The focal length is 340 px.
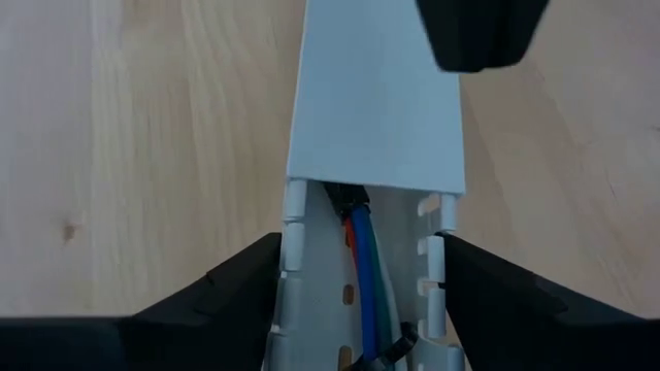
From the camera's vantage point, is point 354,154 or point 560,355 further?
point 354,154

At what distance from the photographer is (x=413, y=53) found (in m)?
0.112

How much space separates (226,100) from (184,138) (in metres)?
0.025

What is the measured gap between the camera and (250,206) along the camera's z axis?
0.137m

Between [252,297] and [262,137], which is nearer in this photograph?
[252,297]

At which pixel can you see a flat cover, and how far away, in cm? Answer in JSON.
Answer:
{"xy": [376, 103], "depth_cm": 10.6}

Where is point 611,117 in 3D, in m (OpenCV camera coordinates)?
(0.136, -0.035, 0.162)

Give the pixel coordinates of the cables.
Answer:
(363,270)

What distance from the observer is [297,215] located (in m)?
0.097

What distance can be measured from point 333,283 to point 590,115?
0.489 feet

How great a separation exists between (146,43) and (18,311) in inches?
4.82

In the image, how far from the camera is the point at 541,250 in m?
0.138

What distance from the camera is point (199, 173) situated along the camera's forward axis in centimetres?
14.0

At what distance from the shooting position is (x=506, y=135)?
6.10 inches

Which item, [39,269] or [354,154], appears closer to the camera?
[354,154]

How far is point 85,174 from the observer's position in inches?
5.38

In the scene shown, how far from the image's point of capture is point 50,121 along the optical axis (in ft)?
0.468

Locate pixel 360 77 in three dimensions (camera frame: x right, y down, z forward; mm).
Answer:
(9, -36, 108)

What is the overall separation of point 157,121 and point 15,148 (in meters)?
0.057
